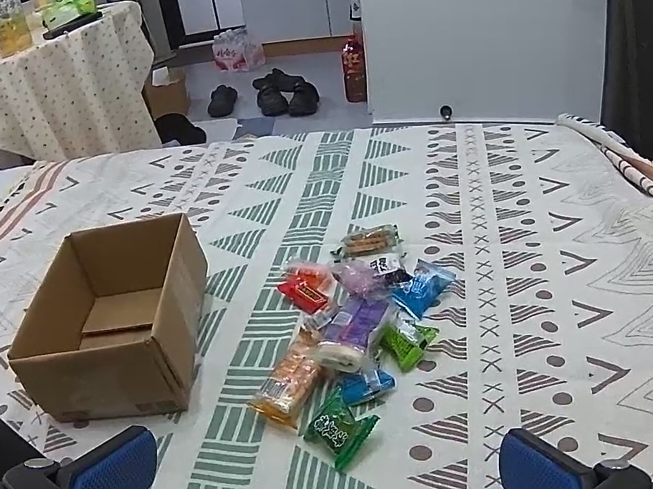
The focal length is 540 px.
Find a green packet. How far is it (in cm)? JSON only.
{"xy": [338, 429], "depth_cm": 40.5}
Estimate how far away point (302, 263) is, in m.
0.587
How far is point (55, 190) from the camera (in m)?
0.908
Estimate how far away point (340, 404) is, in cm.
42.8
